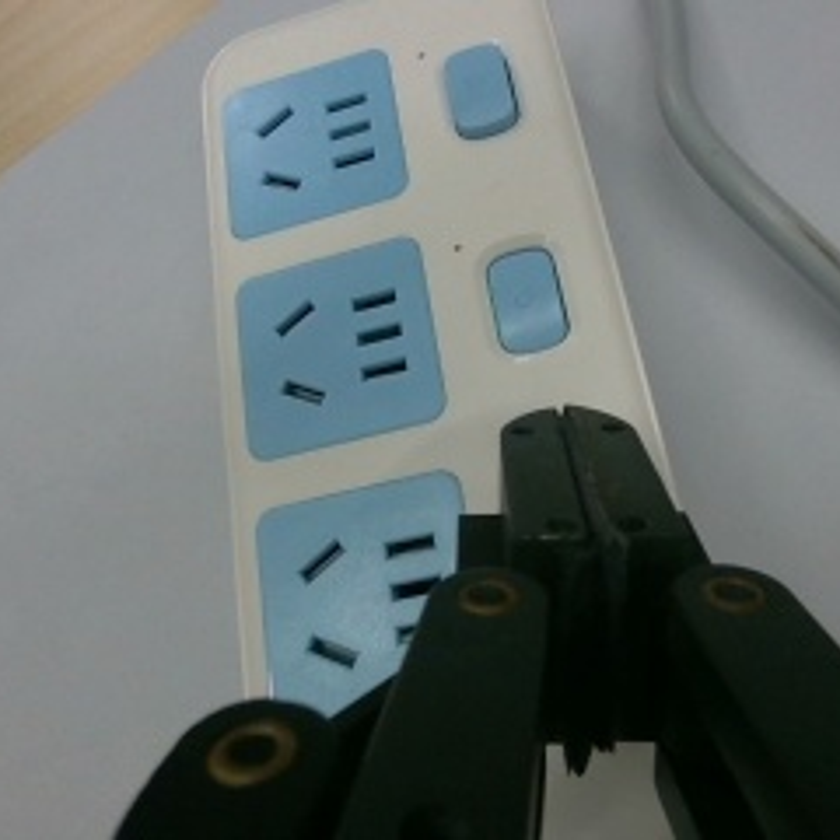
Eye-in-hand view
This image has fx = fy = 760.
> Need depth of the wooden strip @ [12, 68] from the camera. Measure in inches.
About 9.4 inches
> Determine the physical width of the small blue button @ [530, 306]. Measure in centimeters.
About 1.0 centimeters
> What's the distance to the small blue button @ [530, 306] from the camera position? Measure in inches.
About 4.8 inches
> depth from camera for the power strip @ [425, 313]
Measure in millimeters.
About 126 millimeters
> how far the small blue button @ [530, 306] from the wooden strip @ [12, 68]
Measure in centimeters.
About 21.9 centimeters
